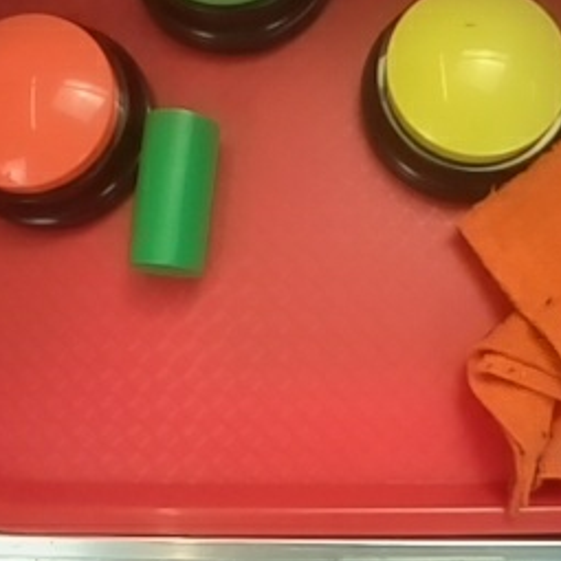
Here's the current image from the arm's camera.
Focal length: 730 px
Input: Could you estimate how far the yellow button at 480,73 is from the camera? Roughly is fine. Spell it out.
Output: Ten inches
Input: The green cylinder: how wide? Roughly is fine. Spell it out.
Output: One inch
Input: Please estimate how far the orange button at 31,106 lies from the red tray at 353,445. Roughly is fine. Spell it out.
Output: Seven inches
